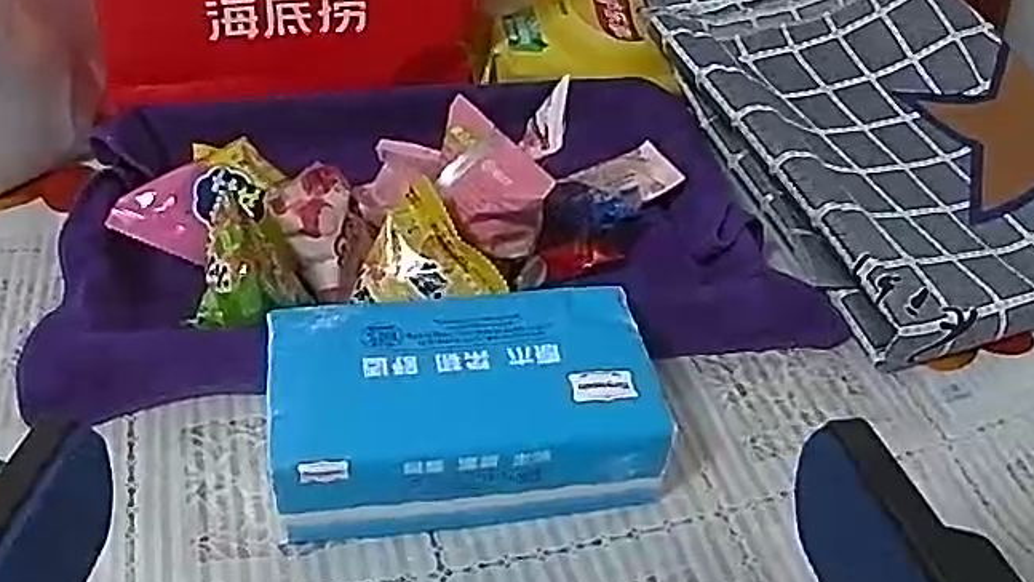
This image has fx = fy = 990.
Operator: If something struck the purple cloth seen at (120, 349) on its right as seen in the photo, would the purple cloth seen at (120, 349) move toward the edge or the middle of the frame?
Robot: the edge
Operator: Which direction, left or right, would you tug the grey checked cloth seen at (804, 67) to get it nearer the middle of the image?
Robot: left
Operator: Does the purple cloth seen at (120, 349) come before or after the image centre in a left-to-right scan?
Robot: before
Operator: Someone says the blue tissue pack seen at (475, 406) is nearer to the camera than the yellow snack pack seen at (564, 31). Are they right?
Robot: yes
